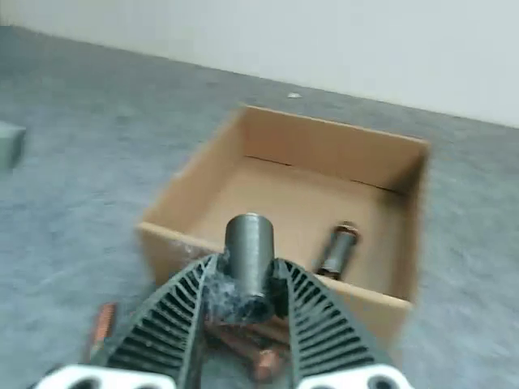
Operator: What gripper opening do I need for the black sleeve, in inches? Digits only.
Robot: 0.6
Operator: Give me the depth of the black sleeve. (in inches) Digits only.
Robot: 4.8
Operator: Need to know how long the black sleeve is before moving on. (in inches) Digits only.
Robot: 1.4
